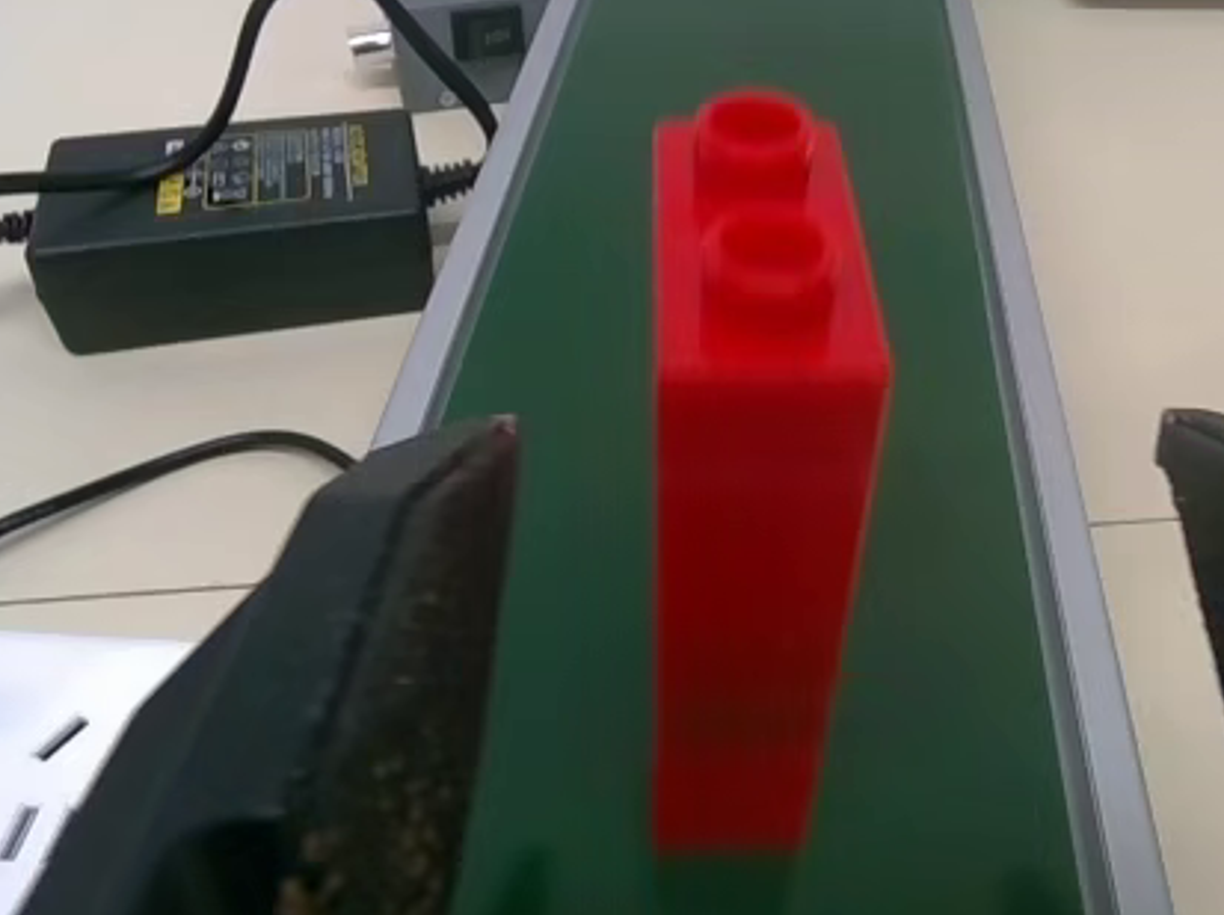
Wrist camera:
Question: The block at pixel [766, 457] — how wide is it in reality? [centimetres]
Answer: 1.6

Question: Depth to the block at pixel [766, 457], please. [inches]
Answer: 3.4

